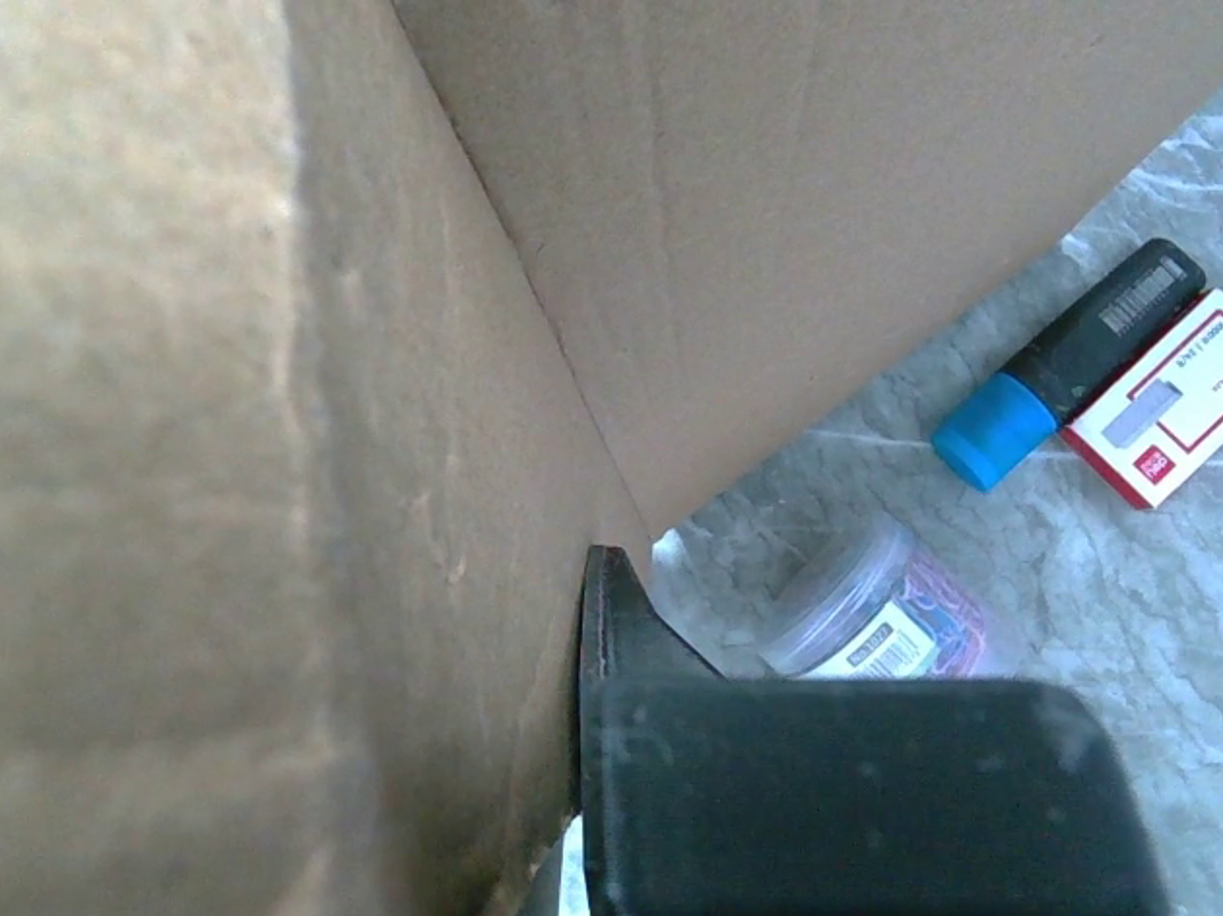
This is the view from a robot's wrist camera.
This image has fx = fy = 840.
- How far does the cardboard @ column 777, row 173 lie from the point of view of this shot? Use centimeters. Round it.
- Approx. 10 cm.
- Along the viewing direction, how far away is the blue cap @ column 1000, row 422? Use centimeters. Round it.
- Approx. 28 cm.
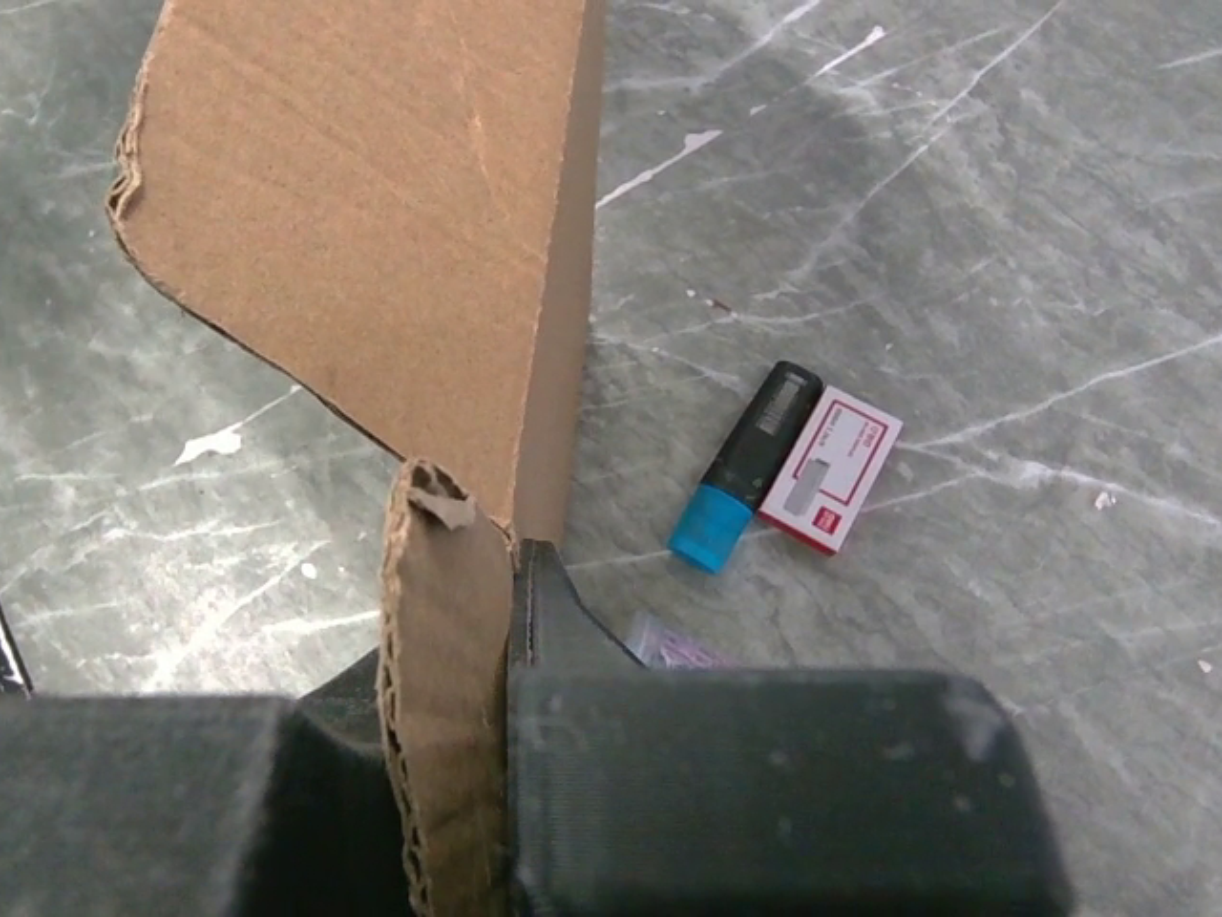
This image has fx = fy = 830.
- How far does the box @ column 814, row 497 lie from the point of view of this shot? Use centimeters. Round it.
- Approx. 36 cm.
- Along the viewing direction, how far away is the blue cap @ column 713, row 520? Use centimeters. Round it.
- Approx. 36 cm.
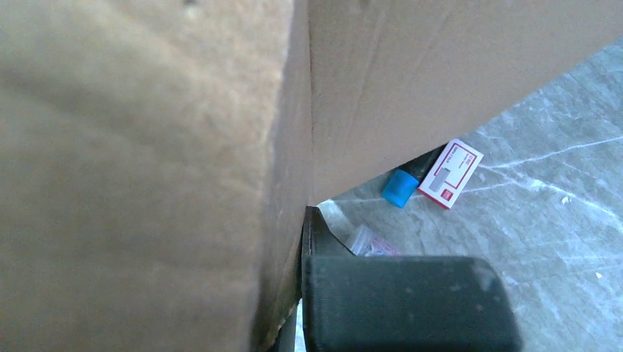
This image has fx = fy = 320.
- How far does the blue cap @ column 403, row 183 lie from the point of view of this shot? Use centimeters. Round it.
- Approx. 32 cm.
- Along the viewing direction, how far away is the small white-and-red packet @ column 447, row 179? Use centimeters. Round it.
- Approx. 32 cm.
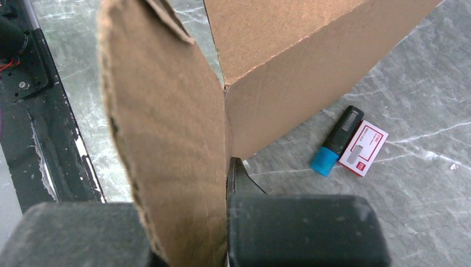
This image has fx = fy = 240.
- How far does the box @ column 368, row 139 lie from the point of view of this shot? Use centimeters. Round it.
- Approx. 32 cm.
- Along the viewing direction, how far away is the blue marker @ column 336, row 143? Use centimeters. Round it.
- Approx. 32 cm.
